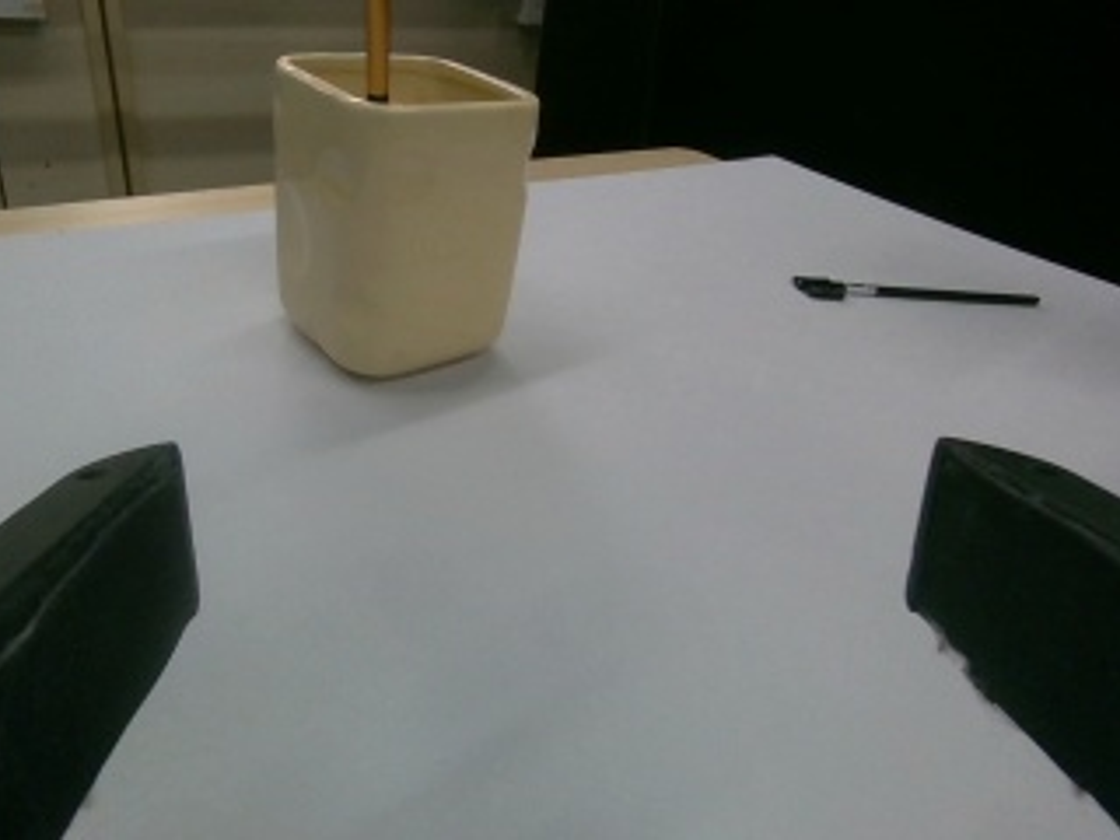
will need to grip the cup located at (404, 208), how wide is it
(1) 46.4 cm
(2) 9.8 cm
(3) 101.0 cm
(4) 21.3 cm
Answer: (2) 9.8 cm
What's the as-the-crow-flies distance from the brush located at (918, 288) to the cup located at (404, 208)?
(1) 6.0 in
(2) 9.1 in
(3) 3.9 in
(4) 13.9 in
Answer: (4) 13.9 in
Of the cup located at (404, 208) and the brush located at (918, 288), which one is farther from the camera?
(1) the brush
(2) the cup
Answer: (1) the brush
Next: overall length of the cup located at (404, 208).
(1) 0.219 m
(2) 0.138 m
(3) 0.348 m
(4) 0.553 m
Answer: (2) 0.138 m
